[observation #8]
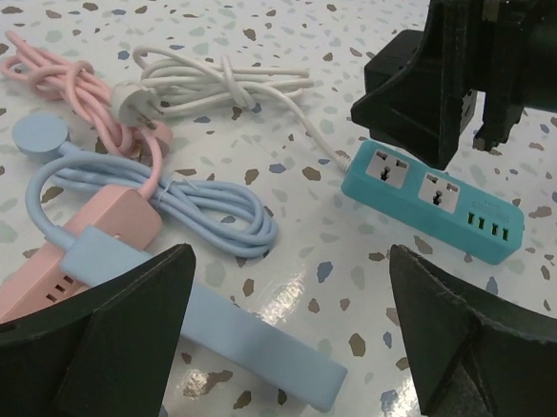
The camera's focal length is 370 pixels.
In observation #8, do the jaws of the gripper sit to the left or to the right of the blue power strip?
left

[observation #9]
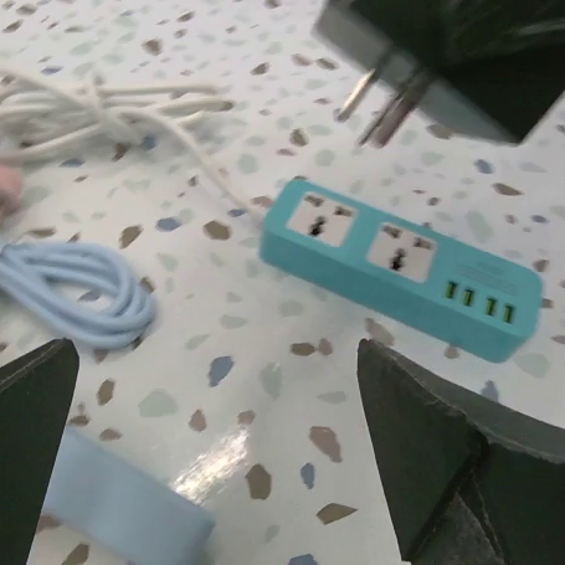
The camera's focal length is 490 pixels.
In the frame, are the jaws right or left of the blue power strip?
left

